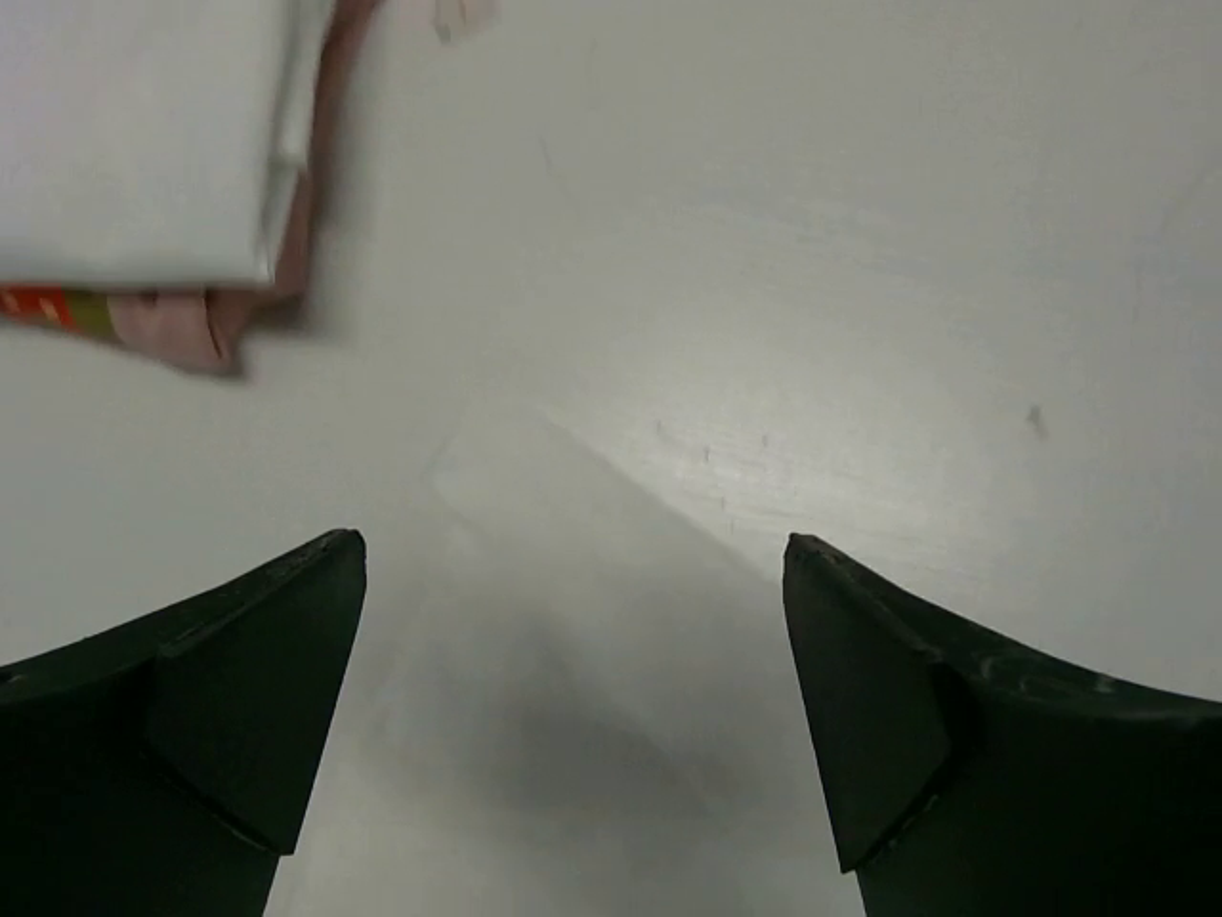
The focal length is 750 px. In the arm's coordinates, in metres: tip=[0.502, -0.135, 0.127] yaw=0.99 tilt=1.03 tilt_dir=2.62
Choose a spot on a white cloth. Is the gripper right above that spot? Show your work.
White cloth: pixel (155, 115)
Spot straight below the gripper: (617, 561)
Error right in the picture ≈ -0.141 m
Error up in the picture ≈ 0.138 m
Picture right, in the arm's axes = (cos(yaw), sin(yaw)) = (cos(0.99), sin(0.99)) = (0.549, 0.836)
Picture up, in the arm's axes = (-sin(yaw), cos(yaw)) = (-0.836, 0.549)
Move = error right × picture right + error up × picture up = -0.141 × (0.549, 0.836) + 0.138 × (-0.836, 0.549) = (-0.193, -0.042) m
New position = tip + move = (0.502, -0.135) + (-0.193, -0.042) = (0.309, -0.177) m
Distance to move = √((-0.193)² + (-0.042)²) = 0.198 m
Lined up (within 0.02 m)? 0.198 ≥ 0.02, so no
